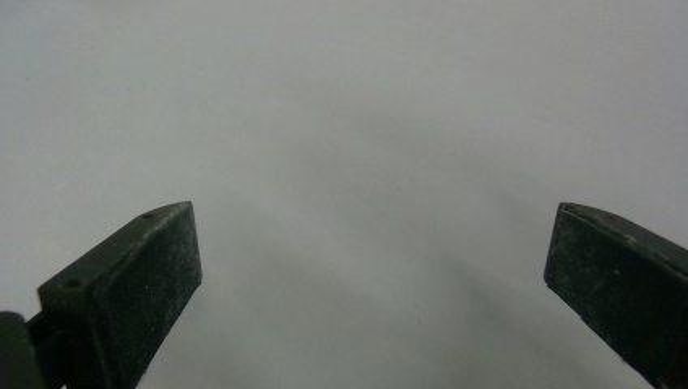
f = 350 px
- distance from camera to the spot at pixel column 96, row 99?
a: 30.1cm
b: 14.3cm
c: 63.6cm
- b
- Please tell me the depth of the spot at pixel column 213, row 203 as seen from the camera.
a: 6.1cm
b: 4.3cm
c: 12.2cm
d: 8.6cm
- c
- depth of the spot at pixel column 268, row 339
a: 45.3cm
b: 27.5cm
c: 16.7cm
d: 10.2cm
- d
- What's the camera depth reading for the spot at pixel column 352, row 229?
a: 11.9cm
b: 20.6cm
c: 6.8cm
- a
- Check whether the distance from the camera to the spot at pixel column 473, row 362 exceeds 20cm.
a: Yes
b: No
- b
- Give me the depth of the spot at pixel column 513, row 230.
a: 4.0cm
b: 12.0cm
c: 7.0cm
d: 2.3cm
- b
